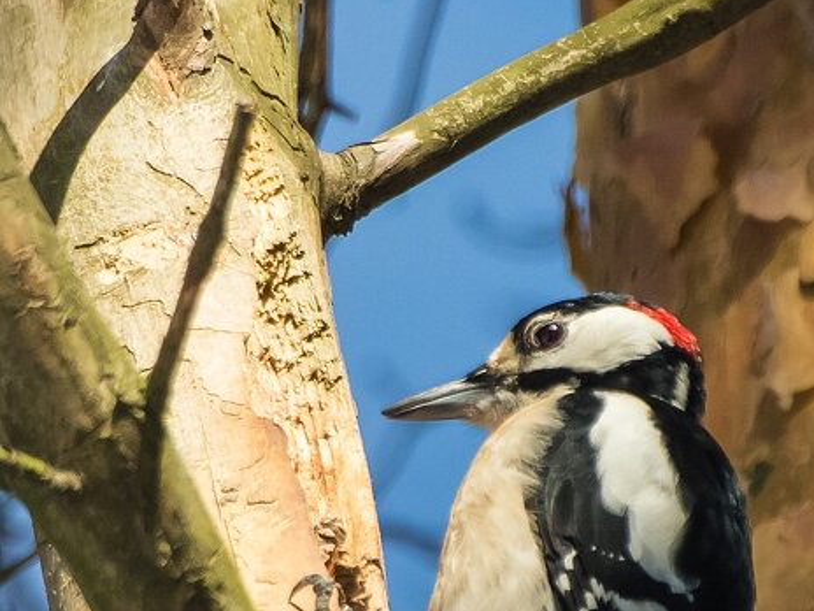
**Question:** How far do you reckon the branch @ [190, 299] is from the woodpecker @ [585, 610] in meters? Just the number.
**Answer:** 0.205

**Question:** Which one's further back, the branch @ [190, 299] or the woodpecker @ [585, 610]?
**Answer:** woodpecker

